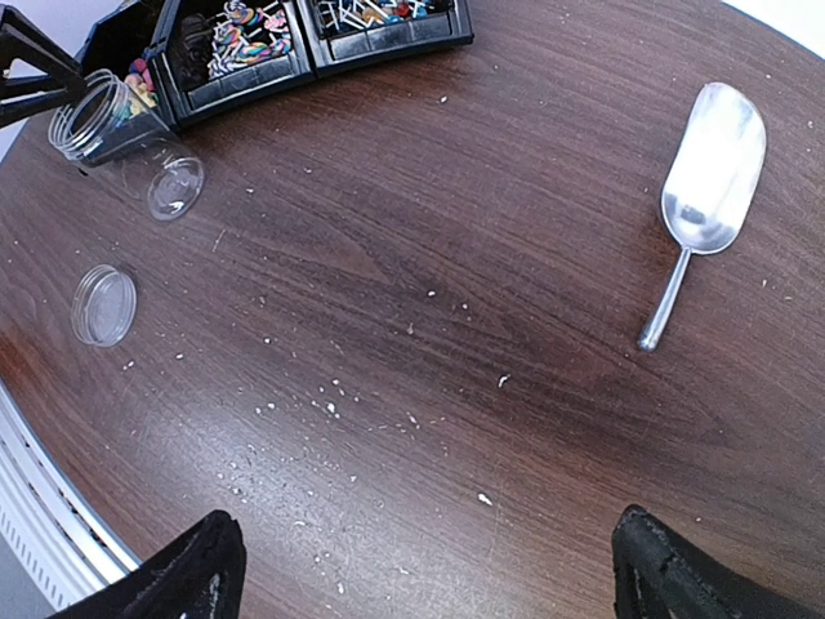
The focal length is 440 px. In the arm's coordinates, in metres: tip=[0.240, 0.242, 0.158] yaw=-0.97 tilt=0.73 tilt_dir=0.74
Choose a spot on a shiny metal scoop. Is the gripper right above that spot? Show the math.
Shiny metal scoop: at (712, 181)
Spot straight below the gripper: (460, 481)
Error right in the image ≈ 0.163 m
Error up in the image ≈ 0.156 m
Image right, in the arm's axes = (cos(yaw), sin(yaw)) = (cos(-0.97), sin(-0.97)) = (0.565, -0.825)
Image up, in the arm's axes = (-sin(yaw), cos(yaw)) = (0.825, 0.565)
Move = error right × image right + error up × image up = 0.163 × (0.565, -0.825) + 0.156 × (0.825, 0.565) = (0.221, -0.046) m
New position = tip + move = (0.240, 0.242) + (0.221, -0.046) = (0.461, 0.196) m
Length of the move = √(0.221² + (-0.046)²) = 0.226 m
Lined up (within 0.02 m)? 0.226 ≥ 0.02, so no
